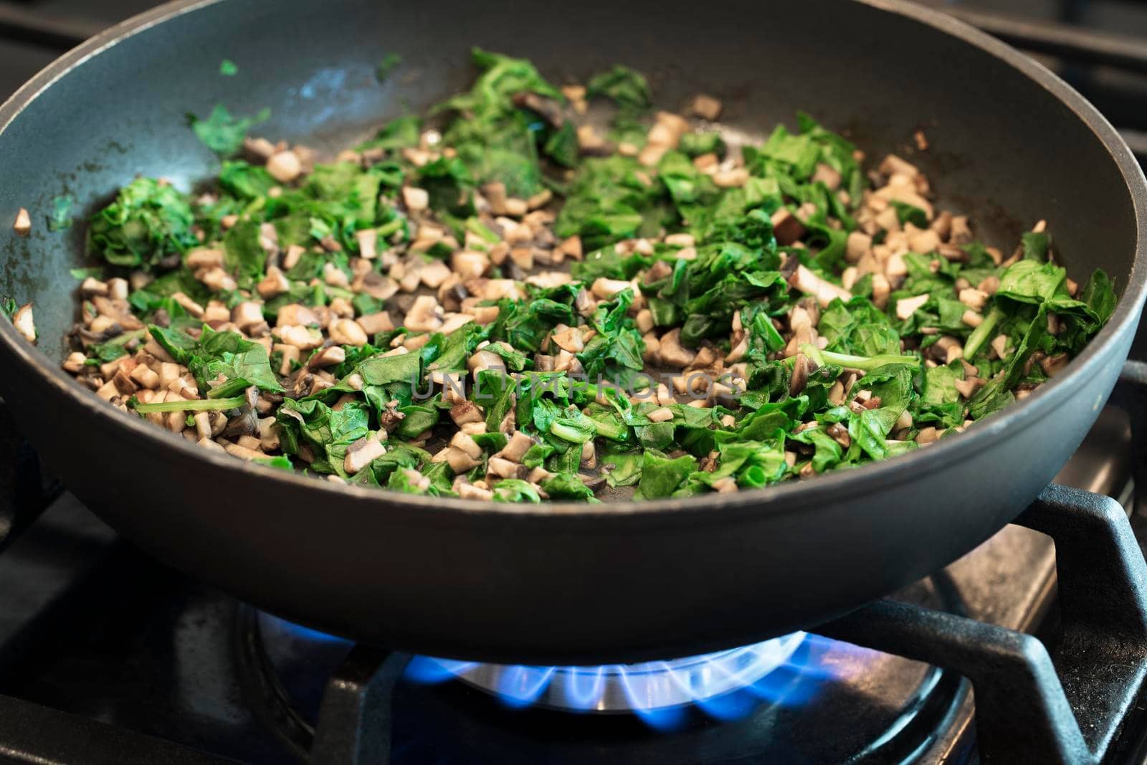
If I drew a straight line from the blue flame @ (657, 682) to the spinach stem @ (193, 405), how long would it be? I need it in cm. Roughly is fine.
Between the blue flame @ (657, 682) and the spinach stem @ (193, 405), the distance is 12 cm.
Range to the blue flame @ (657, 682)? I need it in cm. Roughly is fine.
From the lens, the blue flame @ (657, 682) is about 39 cm away.
